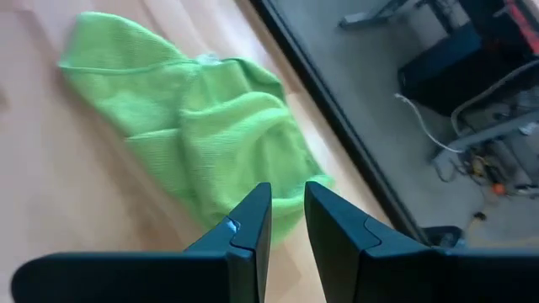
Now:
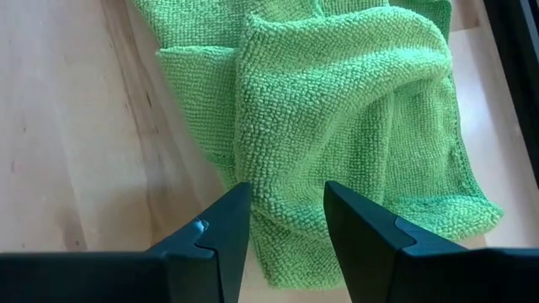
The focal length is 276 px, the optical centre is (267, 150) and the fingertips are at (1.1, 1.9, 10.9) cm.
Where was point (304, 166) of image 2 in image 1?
[234, 180]
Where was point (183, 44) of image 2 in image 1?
[142, 132]
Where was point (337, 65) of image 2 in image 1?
[234, 126]
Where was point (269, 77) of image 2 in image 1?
[202, 139]
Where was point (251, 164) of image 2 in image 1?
[205, 185]
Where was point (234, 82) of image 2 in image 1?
[183, 147]
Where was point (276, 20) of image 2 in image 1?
[196, 110]
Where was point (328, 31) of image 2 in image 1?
[225, 110]
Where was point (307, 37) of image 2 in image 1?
[216, 115]
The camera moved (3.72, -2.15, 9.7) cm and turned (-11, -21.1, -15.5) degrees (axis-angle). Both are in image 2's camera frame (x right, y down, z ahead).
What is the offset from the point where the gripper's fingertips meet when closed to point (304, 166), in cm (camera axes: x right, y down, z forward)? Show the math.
In image 1: (234, 180)
Lens distortion: small
Corrected for the turn = (234, 180) rotated by (11, 21.1, 15.5) degrees = (337, 131)
Disparity in y = 131 - 166 = -35 px
Pixels from centre = 131 - 150 = -19 px
Depth = (focal length * move down - pixels from centre * move ahead) / disparity = (276 * (-2.15) - (-19) * 9.7) / (-35) = (-593.4 - (-184.3)) / (-35) = -409.1 / (-35) = 11.7 cm
Right of the camera = (x - centre x) * depth / focal length = (304 - 267) * 11.7 / 276 = 1.6 cm
Down from the camera = (y - centre y) * depth / focal length = (166 - 150) * 11.7 / 276 = 0.7 cm
From the fingertips = (right, down, depth) - fingertips = (1.6, 0.7, 11.7) - (1.1, 1.9, 10.9) = (0.5, -1.2, 0.8) cm
Between the fingers? maybe
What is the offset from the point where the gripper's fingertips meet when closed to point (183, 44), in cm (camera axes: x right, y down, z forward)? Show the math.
In image 1: (142, 132)
Lens distortion: small
Corrected for the turn = (142, 132) rotated by (11, 21.1, 15.5) degrees = (264, 63)
Disparity in x = 264 - 183 = 81 px
Pixels from centre = 264 - 267 = -3 px
Depth = (focal length * move right - pixels from centre * move ahead) / disparity = (276 * 3.72 - (-3) * 9.7) / 81 = (1026.72 - (-29.1)) / 81 = 1055.82 / 81 = 13.0 cm
Right of the camera = (x - centre x) * depth / focal length = (183 - 267) * 13.0 / 276 = -4.0 cm
Down from the camera = (y - centre y) * depth / focal length = (44 - 150) * 13.0 / 276 = -5.0 cm
From the fingertips = (right, down, depth) - fingertips = (-4.0, -5.0, 13.0) - (1.1, 1.9, 10.9) = (-5.1, -6.9, 2.1) cm
Between the fingers? no
